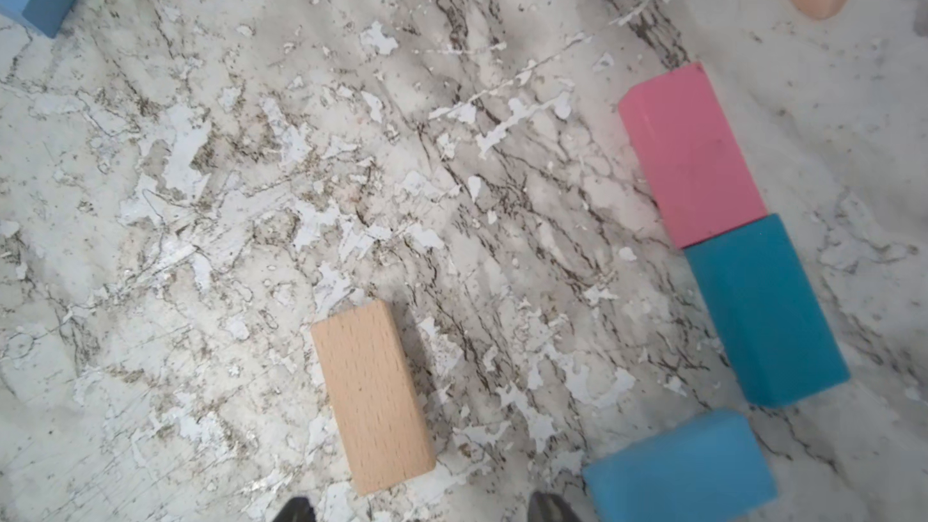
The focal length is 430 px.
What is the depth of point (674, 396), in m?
0.165
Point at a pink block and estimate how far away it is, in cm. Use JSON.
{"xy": [688, 153], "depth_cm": 16.1}
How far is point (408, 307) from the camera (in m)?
0.171
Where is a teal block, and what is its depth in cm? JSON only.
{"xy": [765, 310], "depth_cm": 15.4}
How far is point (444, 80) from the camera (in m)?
0.181
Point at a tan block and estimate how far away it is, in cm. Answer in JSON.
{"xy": [371, 393], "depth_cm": 15.3}
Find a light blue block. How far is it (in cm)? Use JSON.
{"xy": [678, 482], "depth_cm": 14.8}
